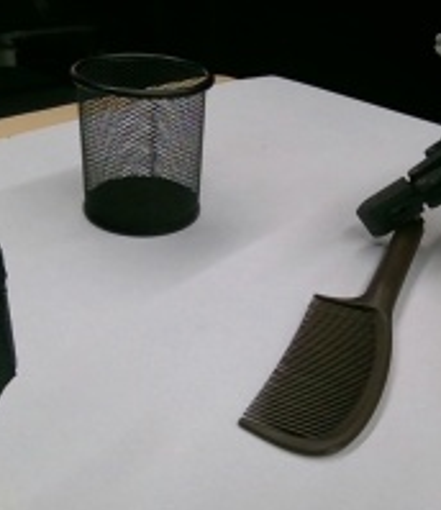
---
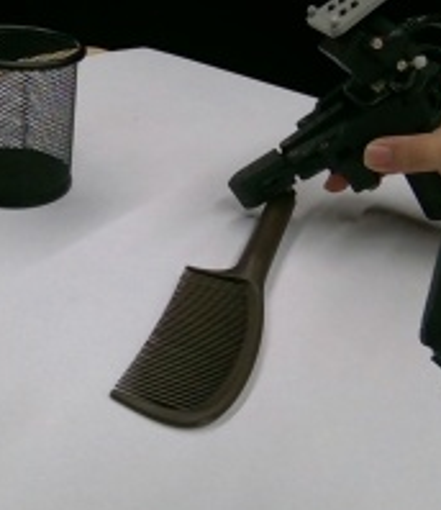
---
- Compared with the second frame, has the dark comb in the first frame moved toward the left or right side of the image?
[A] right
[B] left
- A
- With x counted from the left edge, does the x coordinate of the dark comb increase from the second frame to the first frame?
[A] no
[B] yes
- B
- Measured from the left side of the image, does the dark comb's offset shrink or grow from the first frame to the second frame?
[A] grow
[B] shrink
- B
